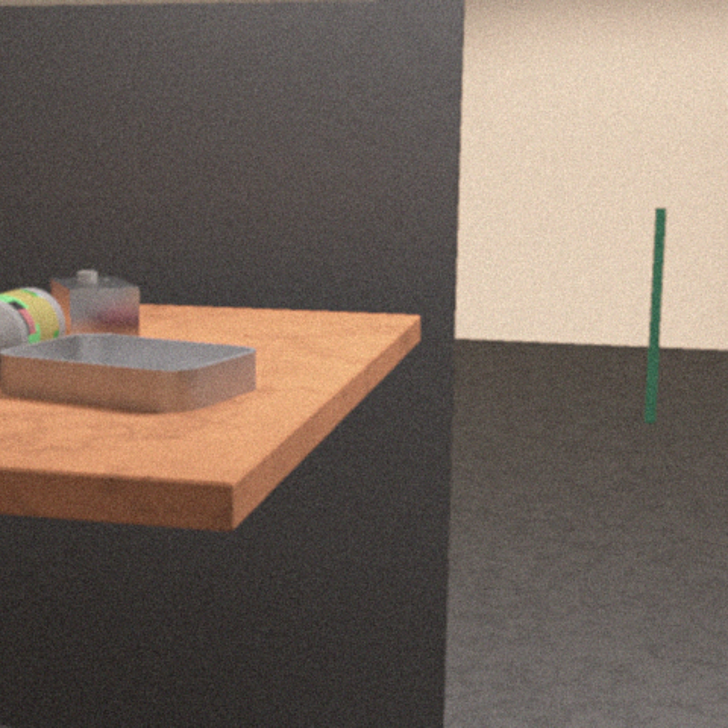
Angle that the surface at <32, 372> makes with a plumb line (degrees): 0
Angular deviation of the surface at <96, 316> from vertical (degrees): 0
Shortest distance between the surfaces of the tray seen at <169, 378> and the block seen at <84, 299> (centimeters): 11
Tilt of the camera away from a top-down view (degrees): 80
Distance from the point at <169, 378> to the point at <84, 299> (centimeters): 30
